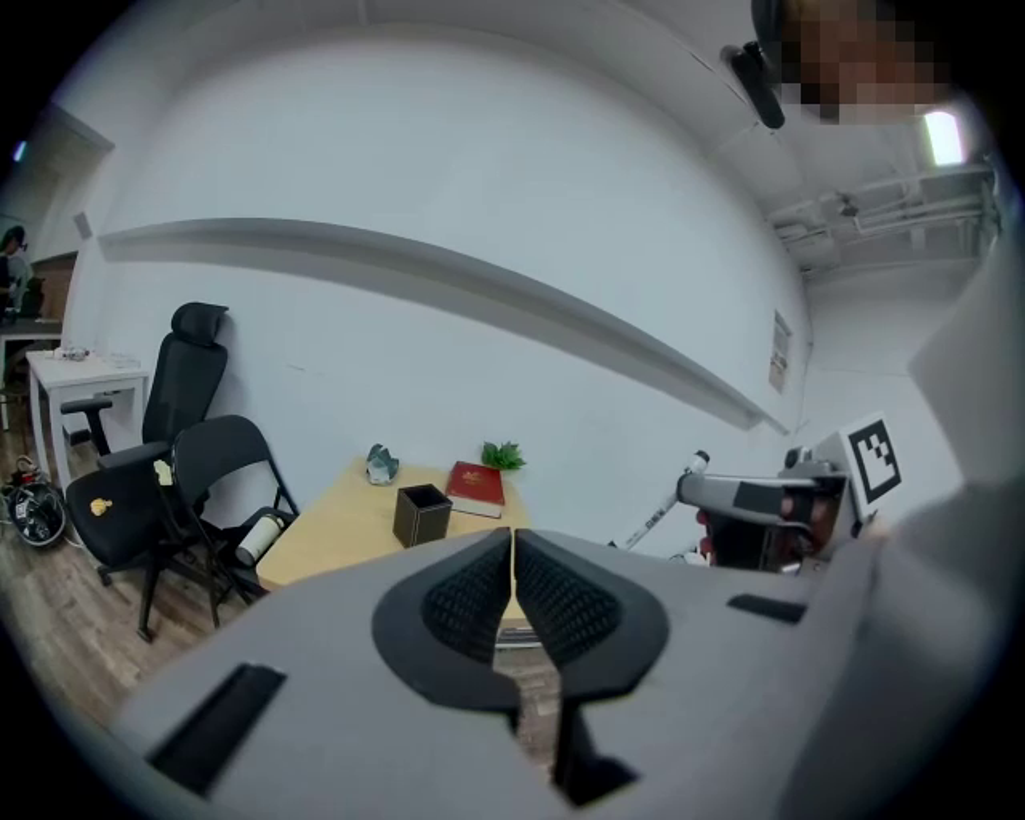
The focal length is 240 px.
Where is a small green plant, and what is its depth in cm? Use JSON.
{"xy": [503, 454], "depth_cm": 95.0}
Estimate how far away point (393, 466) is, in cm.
72.2
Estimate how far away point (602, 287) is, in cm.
80.5
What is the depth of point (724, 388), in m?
1.169
